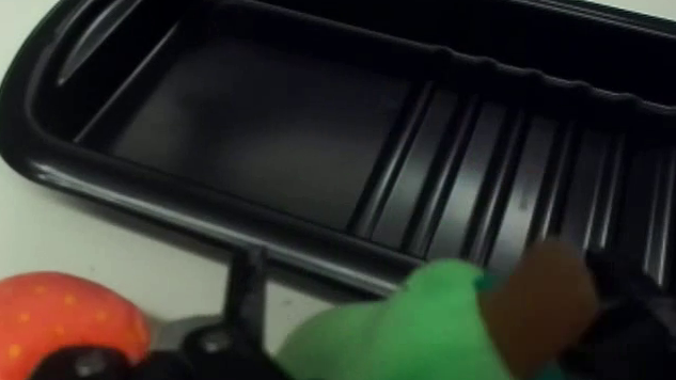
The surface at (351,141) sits 0.27 m from the camera.
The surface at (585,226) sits 0.25 m from the camera.
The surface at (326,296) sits 0.22 m from the camera.
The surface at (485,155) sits 0.27 m from the camera.
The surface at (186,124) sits 0.27 m from the camera.
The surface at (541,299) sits 0.13 m from the camera.
